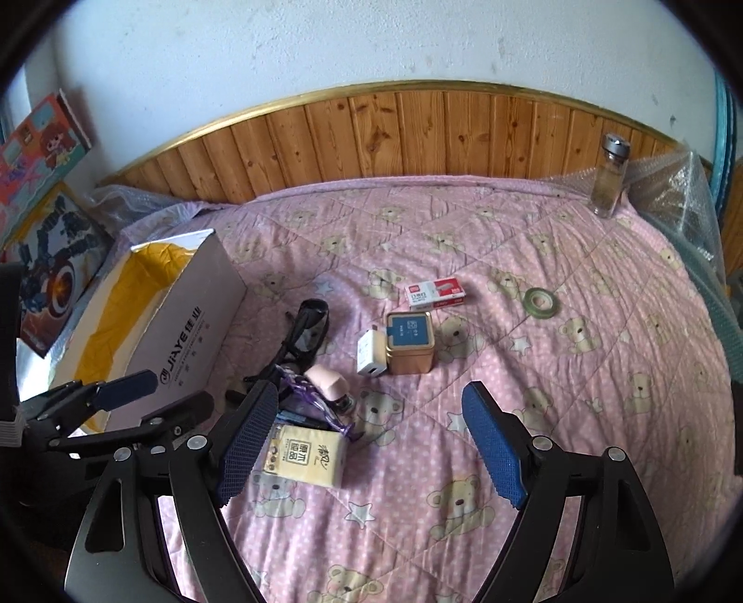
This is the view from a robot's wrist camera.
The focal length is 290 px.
Going straight from the red-and-white small box located at (445, 291) to the gold tin located at (411, 346) covers 10.6 centimetres.
The physical width of the gold tin comes out to 4.7 centimetres.
